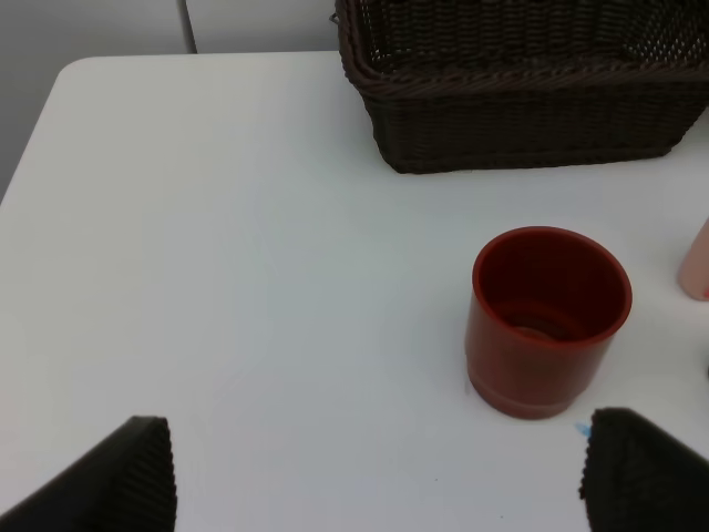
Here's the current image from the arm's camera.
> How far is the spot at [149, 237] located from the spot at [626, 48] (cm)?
Roughly 48.8 cm.
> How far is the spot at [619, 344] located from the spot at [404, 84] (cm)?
Roughly 23.0 cm.
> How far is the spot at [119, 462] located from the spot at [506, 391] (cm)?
Roughly 32.2 cm.
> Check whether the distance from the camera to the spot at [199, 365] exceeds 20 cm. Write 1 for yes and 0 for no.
1
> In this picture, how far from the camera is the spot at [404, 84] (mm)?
It's about 465 mm away.
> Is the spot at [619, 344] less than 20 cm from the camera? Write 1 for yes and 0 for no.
0
